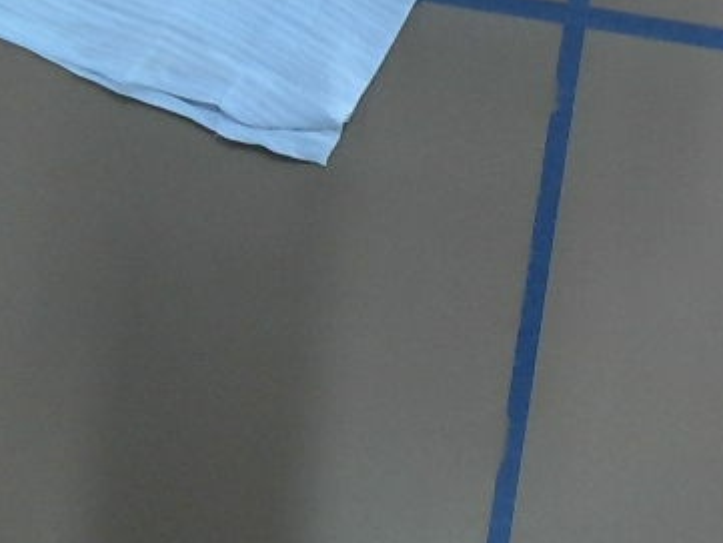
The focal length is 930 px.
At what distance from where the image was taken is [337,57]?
41.3 centimetres

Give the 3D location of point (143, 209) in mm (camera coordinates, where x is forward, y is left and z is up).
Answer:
(418, 94, 27)

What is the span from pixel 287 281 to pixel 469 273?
8.0cm

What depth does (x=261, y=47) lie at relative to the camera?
417 mm

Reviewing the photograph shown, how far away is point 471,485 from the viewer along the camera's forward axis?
401 mm

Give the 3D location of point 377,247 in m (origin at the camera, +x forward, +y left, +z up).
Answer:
(0.410, -0.007, 0.011)

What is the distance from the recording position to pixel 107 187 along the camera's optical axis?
0.420m

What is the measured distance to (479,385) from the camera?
1.323 feet

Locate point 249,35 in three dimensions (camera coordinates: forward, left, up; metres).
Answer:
(0.418, 0.049, 0.104)

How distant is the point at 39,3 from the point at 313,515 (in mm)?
255

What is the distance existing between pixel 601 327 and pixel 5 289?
260 millimetres

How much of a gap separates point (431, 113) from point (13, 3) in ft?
0.621

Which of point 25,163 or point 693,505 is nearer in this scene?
point 693,505

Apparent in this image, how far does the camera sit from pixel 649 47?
0.407 meters

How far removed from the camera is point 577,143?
0.406 m

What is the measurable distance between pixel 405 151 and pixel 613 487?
6.89 inches

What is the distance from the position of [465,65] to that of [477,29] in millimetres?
17

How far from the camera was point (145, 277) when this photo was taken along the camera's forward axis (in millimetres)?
416

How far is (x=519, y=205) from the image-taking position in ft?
1.334
